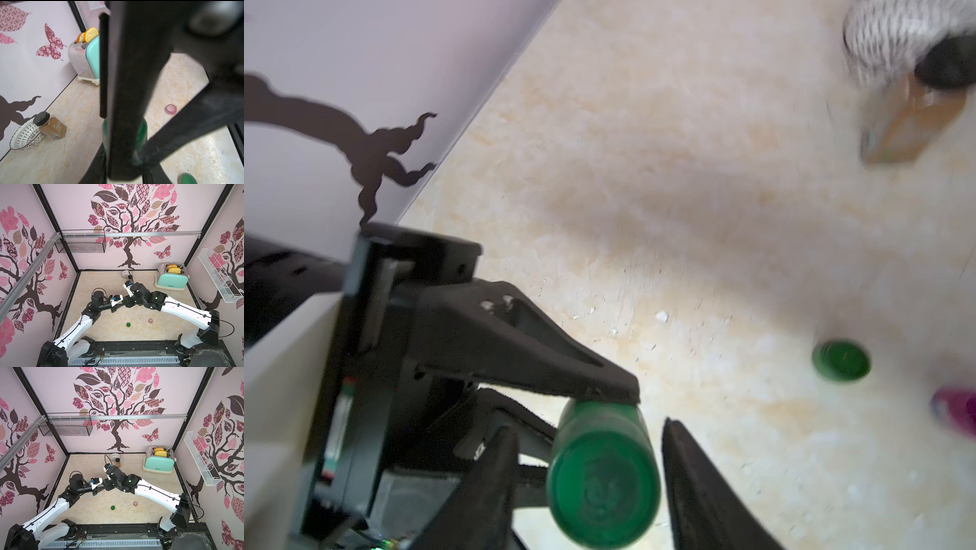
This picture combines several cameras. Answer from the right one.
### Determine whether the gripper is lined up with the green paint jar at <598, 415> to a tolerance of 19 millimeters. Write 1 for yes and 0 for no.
1

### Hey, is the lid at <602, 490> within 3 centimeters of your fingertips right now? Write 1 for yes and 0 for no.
1

